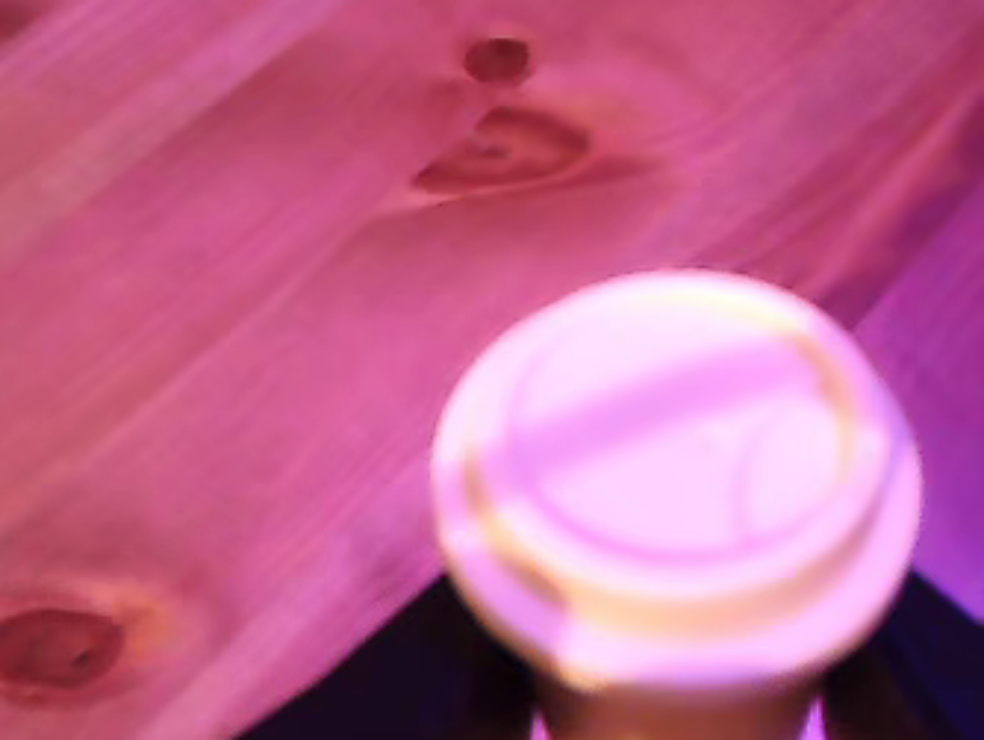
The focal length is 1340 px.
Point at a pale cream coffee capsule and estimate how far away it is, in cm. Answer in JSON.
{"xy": [679, 479], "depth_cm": 8.6}
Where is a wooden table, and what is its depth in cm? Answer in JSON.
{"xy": [343, 16], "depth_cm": 30.8}
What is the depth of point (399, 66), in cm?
30.1
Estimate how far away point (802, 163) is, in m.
0.291
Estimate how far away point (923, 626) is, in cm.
10.2
